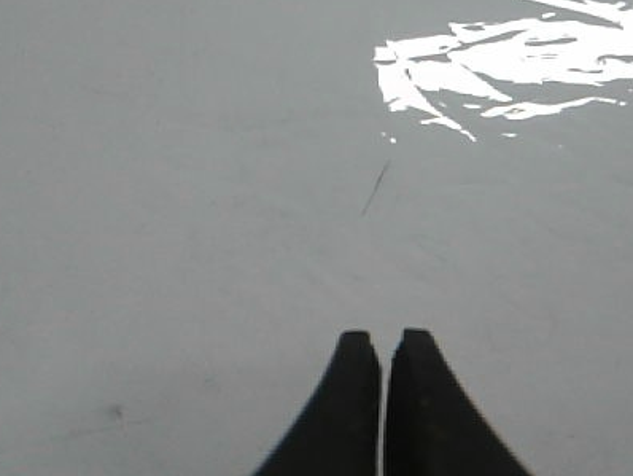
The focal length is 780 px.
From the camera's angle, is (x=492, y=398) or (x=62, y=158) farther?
(x=62, y=158)

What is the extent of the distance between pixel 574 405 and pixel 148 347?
10.5 cm

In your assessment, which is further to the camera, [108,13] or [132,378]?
[108,13]

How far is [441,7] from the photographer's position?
8.74 inches

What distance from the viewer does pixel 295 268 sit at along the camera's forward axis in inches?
8.04

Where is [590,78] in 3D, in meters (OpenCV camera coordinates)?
(0.077, -0.045, 0.213)

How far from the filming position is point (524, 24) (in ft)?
0.718

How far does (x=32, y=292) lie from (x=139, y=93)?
0.194 ft

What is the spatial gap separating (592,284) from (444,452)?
12.8 cm

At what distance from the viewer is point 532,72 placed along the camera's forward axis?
0.215 metres

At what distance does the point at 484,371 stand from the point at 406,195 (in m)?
0.049

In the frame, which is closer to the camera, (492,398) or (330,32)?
(492,398)

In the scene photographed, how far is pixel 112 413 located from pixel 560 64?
149 millimetres

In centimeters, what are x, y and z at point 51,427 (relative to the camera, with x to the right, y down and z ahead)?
(-6.2, 4.4, 19.9)

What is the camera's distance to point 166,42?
22.5 centimetres

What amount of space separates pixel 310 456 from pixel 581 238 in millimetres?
138

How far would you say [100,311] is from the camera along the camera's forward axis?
0.206m

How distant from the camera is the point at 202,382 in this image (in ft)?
0.652

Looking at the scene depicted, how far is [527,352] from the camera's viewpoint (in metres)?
0.193

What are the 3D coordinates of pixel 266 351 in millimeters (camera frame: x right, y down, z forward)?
(-12, 28, 199)

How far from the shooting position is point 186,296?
205 millimetres
